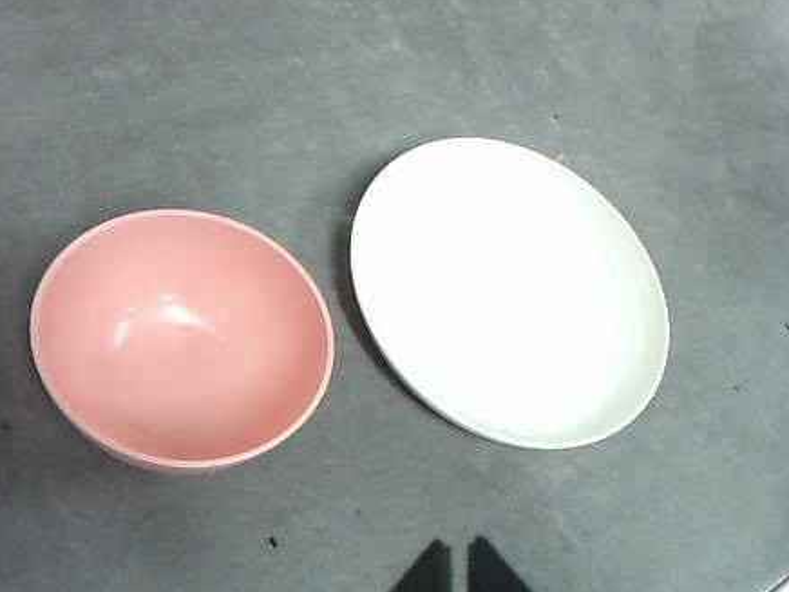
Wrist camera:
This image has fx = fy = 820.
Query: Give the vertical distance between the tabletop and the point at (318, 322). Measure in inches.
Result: 1.5 inches.
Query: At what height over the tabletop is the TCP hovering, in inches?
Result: 10.4 inches.
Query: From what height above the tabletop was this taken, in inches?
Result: 14.8 inches.
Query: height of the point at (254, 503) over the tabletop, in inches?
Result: 0.0 inches.
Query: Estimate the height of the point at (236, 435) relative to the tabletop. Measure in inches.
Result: 0.8 inches.
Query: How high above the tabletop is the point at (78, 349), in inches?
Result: 0.9 inches.
